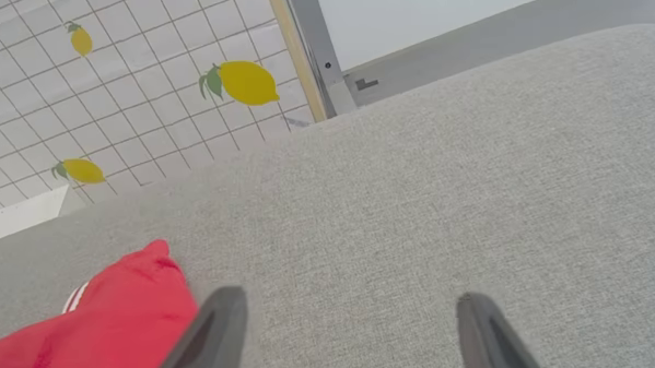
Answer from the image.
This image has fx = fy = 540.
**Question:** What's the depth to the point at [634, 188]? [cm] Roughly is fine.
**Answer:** Approximately 29 cm.

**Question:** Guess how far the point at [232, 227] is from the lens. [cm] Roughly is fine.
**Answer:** Approximately 36 cm.

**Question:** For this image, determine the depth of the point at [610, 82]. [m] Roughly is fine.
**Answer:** Approximately 0.37 m.

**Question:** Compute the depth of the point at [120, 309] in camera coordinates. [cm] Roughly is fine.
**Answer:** Approximately 29 cm.

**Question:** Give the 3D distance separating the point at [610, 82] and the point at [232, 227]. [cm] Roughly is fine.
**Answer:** Approximately 27 cm.

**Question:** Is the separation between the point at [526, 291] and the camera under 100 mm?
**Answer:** Nope.

